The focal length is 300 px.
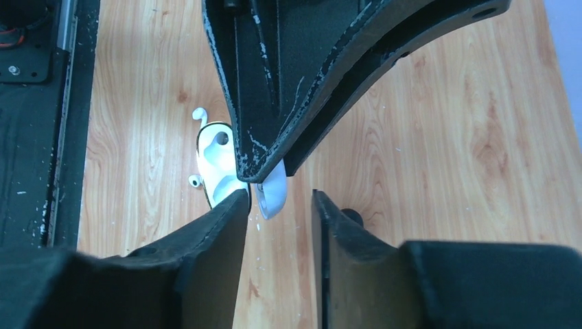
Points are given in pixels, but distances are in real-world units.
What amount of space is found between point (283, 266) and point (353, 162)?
16.5cm

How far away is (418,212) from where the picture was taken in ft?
1.301

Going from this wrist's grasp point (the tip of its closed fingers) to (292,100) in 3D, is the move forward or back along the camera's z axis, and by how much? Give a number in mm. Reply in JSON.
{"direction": "back", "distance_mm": 41}

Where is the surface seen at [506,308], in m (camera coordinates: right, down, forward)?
(0.022, 0.015, 0.029)

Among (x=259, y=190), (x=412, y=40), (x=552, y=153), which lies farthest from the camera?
(x=552, y=153)

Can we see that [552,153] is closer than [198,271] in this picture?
No

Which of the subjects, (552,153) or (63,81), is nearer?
(63,81)

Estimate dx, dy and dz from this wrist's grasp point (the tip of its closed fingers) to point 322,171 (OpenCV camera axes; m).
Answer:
(0.051, -0.006, 0.244)

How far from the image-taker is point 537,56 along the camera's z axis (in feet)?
1.553

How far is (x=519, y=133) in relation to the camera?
44.0 cm

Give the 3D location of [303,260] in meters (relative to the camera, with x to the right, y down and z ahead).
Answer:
(0.020, 0.122, 0.367)

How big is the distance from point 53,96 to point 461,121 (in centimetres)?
56.1

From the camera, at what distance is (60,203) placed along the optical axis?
13.94 inches

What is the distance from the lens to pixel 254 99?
4.62 inches

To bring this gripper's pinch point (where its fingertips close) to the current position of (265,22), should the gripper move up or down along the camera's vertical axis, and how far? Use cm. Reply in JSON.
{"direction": "up", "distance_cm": 6.8}

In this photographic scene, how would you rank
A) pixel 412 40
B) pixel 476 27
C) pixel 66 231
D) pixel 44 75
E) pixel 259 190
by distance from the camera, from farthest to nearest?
1. pixel 476 27
2. pixel 44 75
3. pixel 66 231
4. pixel 259 190
5. pixel 412 40

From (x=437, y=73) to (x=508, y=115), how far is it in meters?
0.126

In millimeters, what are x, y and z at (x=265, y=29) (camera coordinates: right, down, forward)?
(-8, -48, 106)

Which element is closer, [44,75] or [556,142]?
[44,75]

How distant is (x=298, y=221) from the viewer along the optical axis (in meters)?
0.376

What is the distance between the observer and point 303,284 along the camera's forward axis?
0.361m

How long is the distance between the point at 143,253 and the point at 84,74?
1.382 ft

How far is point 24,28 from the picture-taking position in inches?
14.67

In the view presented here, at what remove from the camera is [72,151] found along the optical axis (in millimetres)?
367

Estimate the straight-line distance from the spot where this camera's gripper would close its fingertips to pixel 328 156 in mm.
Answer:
258

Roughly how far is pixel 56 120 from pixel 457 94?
0.556m

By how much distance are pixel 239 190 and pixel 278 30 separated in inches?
2.85
